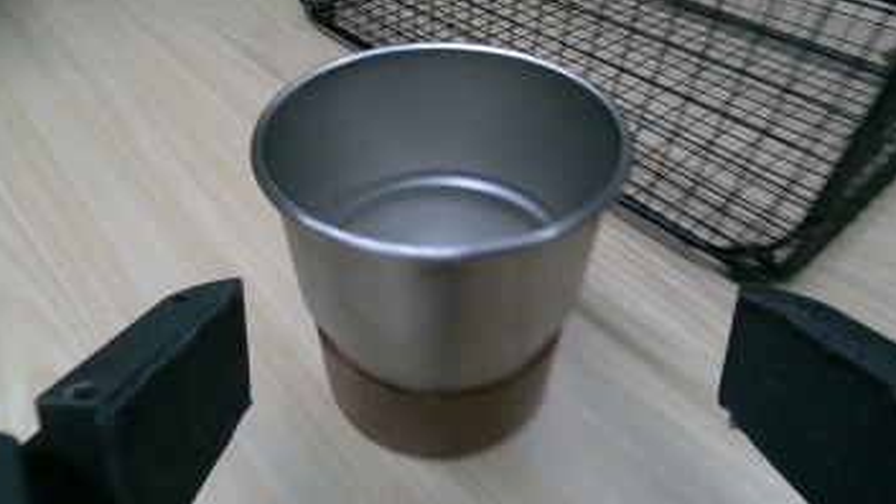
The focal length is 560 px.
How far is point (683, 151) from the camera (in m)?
0.25
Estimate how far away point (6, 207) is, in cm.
22.8
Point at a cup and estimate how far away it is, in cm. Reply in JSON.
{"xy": [439, 151], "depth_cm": 16.3}
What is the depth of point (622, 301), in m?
0.19
